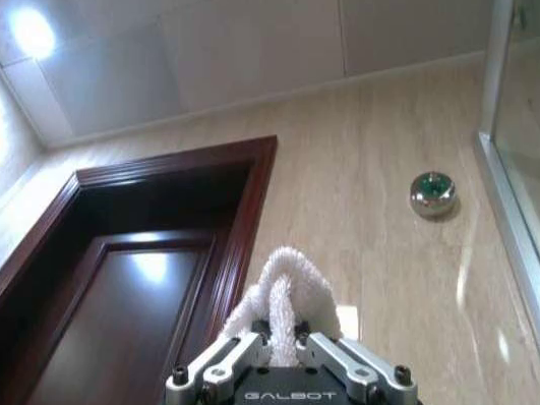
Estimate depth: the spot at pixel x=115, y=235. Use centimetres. 117.6 cm
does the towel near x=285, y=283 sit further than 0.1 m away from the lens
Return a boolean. True
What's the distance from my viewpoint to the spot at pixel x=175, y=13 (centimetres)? 113.9 cm
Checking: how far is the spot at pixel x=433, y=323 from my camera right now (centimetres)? 56.9 cm
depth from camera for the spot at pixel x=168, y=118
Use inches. 53.2 in
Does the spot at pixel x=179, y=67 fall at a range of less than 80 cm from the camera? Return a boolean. False
